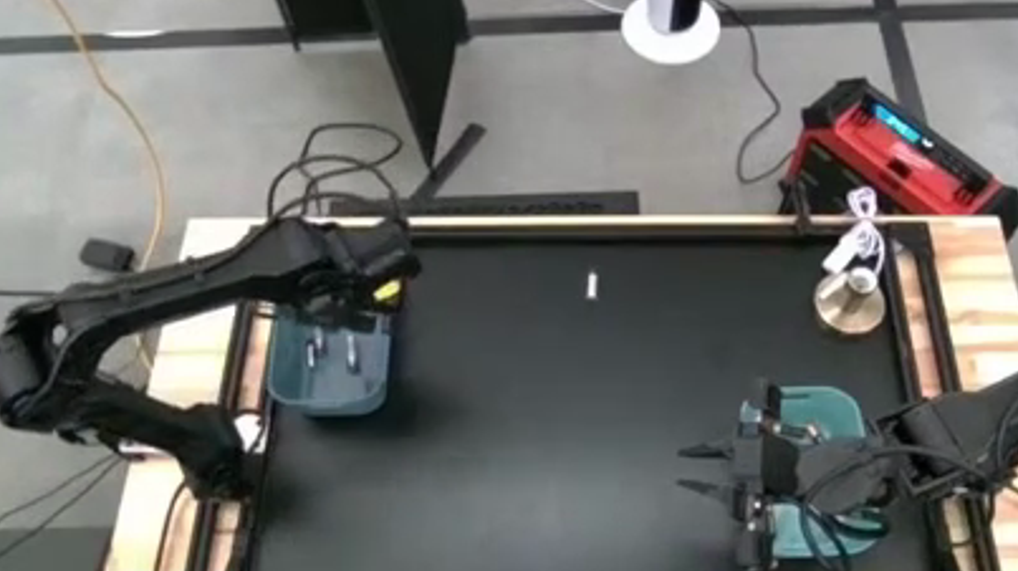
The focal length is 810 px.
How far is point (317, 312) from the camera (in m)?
0.81
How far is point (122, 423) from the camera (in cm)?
78.5
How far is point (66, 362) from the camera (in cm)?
66.2
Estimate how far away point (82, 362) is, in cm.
67.4
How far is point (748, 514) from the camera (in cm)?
77.6
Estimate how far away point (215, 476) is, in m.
0.92
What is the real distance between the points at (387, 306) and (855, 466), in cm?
54.4
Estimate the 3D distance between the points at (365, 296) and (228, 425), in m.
0.22
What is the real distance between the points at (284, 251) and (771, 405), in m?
0.48
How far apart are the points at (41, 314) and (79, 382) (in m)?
0.07
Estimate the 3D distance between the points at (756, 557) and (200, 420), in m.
0.62
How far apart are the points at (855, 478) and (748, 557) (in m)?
0.14
